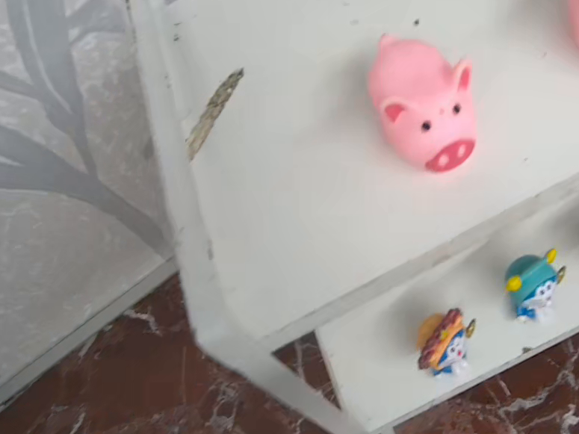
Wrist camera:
### If I'm looking through this camera, how far away is the pigs @ (427, 107)?
6.2 inches

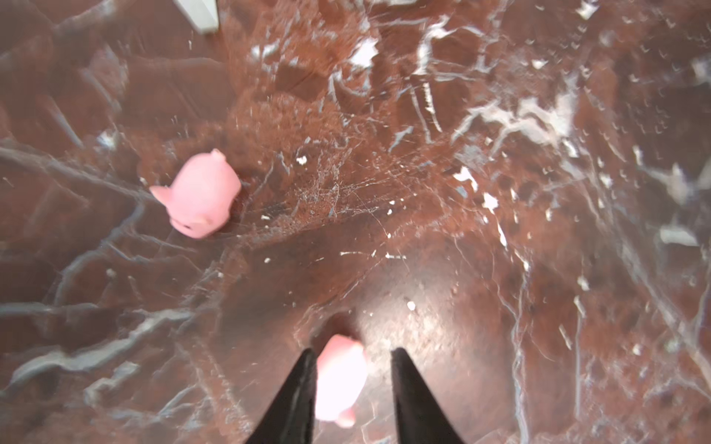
### If I'm looking through this camera, how far away is the counter @ (500, 192)?
6.6 inches

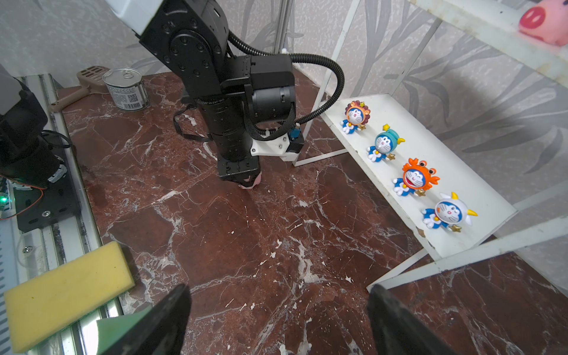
### If I'm looking through this camera, how far away is the tin can @ (126, 89)?
17.7 inches

